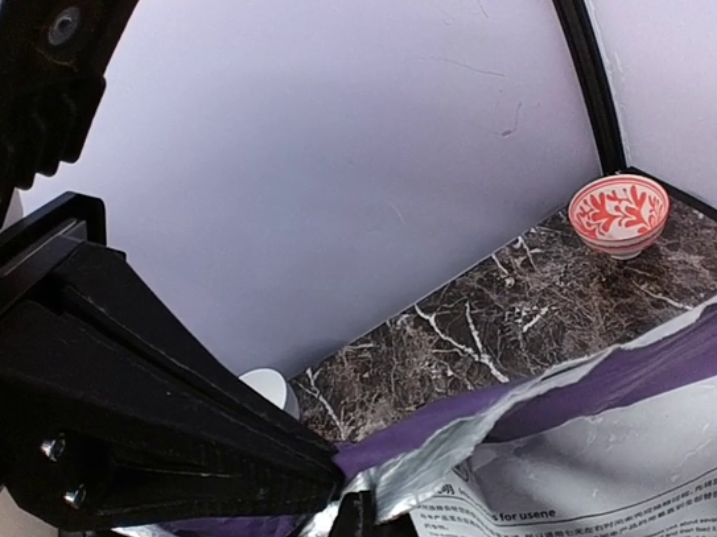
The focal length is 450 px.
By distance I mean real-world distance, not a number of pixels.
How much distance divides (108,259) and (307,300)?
485mm

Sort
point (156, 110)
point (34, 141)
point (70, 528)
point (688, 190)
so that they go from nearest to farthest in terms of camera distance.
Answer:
point (34, 141)
point (70, 528)
point (156, 110)
point (688, 190)

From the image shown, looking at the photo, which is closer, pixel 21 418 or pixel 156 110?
pixel 21 418

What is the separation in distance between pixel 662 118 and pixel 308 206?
45.4 cm

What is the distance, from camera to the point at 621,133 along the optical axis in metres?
0.556

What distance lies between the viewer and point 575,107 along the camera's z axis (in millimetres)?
552

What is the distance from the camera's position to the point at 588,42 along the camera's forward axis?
1.585 ft

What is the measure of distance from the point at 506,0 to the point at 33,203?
0.600m

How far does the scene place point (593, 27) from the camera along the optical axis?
1.546 feet

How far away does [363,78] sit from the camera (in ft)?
1.539

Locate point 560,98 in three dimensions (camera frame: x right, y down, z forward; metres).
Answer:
(0.270, -0.231, 0.540)

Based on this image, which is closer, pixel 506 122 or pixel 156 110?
pixel 156 110

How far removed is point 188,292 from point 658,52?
0.628 meters

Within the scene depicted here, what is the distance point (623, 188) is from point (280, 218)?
0.403m

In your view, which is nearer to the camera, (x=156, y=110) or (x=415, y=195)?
(x=156, y=110)

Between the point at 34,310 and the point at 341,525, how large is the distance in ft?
0.242

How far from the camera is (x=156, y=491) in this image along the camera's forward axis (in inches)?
3.68

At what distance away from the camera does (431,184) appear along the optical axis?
21.69 inches

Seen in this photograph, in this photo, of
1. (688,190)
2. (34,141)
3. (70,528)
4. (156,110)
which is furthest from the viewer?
(688,190)

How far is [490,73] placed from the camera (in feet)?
1.646

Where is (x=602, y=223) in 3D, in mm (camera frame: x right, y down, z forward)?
(283, -54, 471)

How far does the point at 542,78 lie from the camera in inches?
20.48

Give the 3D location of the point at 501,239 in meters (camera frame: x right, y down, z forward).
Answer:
(0.201, -0.042, 0.619)
